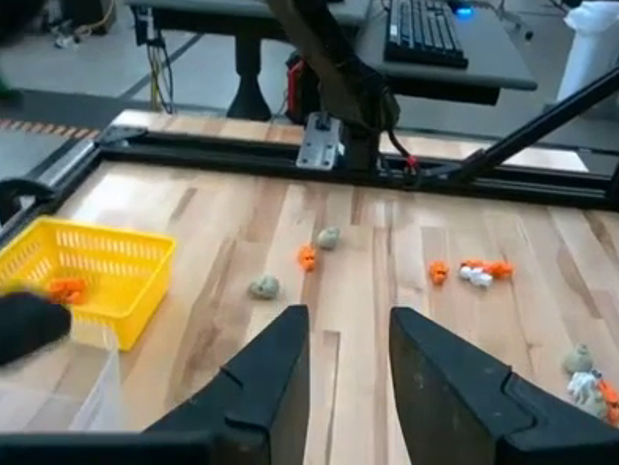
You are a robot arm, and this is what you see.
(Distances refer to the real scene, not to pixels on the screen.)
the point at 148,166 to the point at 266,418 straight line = 713 millimeters
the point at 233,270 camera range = 551 millimeters
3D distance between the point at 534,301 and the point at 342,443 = 269 millimeters
